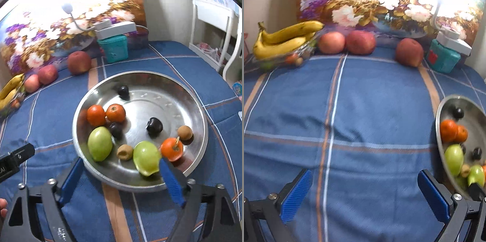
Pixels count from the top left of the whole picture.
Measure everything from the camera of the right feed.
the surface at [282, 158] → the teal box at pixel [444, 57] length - 440 mm.
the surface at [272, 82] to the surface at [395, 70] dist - 305 mm.
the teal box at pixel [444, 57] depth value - 271 mm.
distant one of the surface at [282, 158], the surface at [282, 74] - The surface at [282, 74].
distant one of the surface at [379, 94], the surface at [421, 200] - The surface at [379, 94].
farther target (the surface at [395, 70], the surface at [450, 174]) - The surface at [395, 70].
